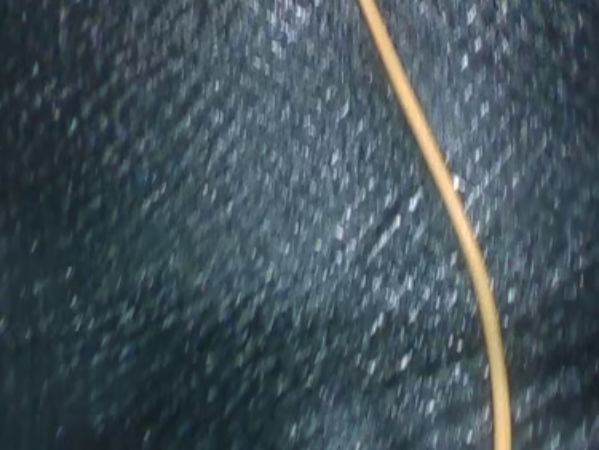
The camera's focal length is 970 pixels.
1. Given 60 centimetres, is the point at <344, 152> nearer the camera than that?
yes
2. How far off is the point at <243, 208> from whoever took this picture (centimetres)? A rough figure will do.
39 centimetres
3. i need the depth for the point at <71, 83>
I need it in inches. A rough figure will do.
16 inches
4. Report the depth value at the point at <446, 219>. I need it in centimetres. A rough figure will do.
39 centimetres
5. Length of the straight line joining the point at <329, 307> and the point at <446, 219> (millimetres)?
58 millimetres
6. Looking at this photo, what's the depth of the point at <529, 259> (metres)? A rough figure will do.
0.38 metres
